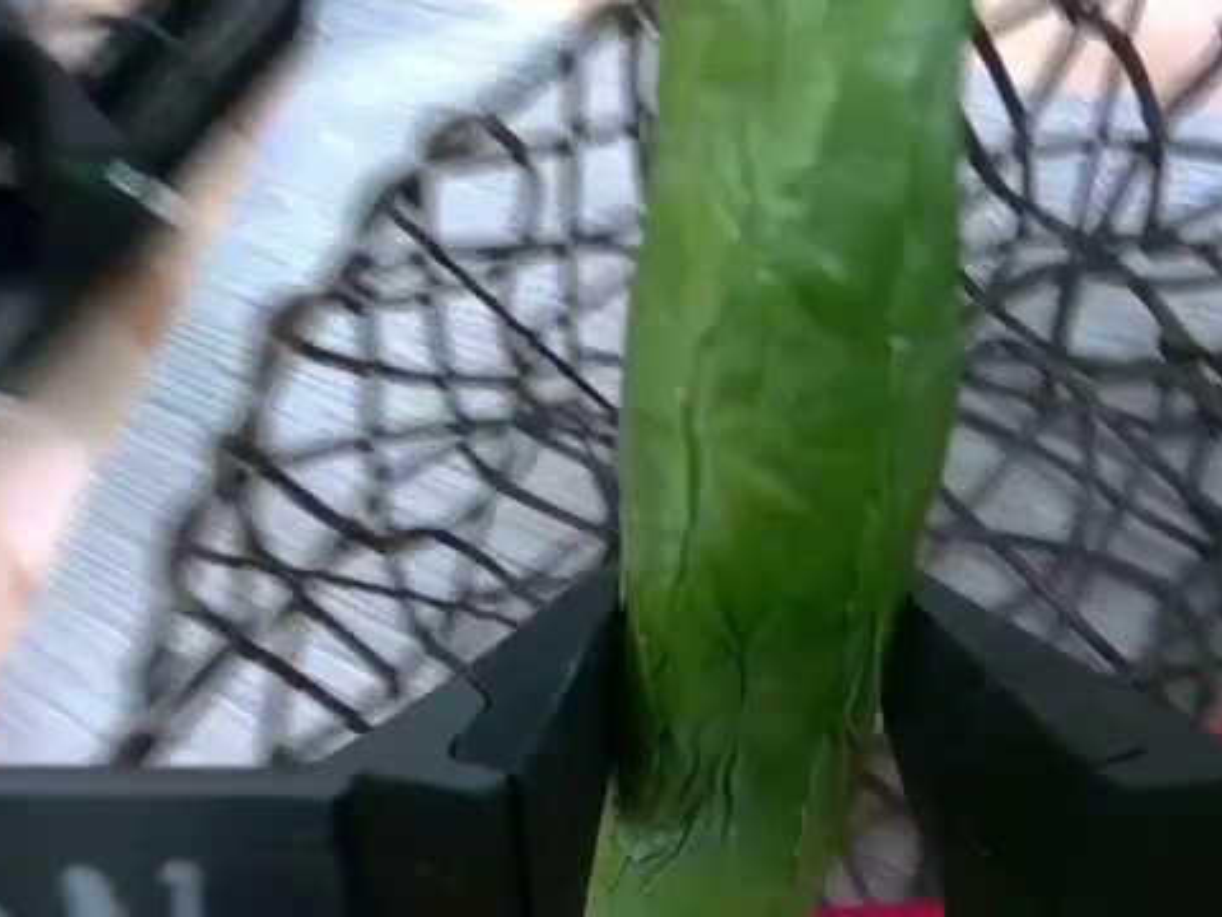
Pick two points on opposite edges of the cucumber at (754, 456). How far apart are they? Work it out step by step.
Actual span: about 3.2 cm
Edges: (621, 447), (941, 470)
Apparent span = sqrt((941 - 621)^2 + (470 - 447)^2) = 321 px
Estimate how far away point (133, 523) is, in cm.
29.7
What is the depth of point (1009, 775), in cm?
7.2
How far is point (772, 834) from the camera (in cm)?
9.0
